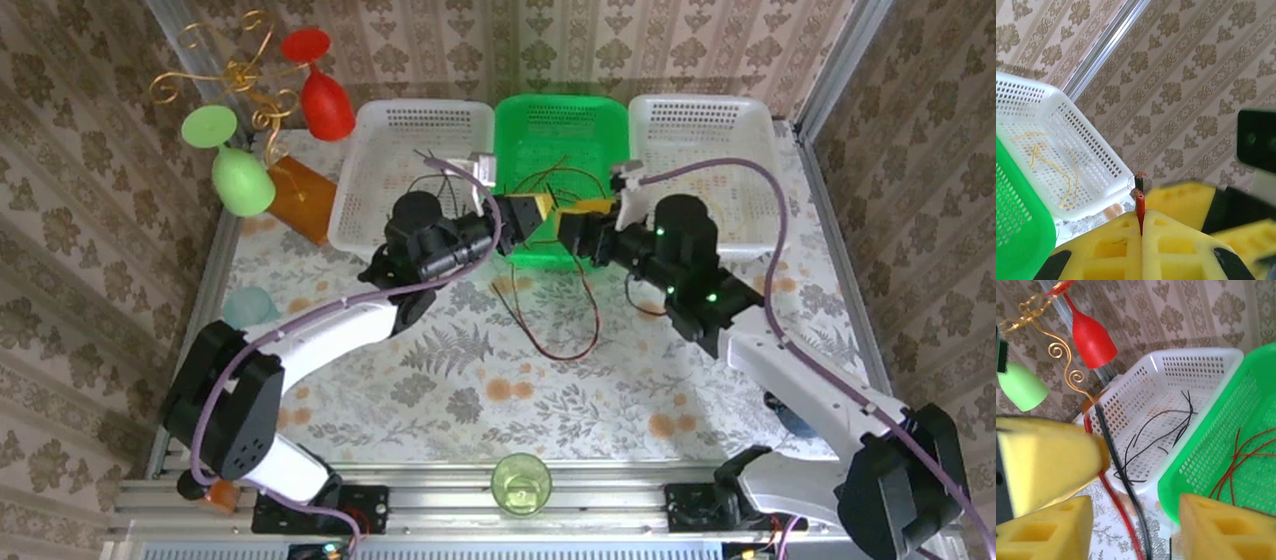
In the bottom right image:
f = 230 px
end effector lateral offset to the green basket at (1202, 454):
right: 11cm
the green basket at (1202, 454) camera depth:
36cm
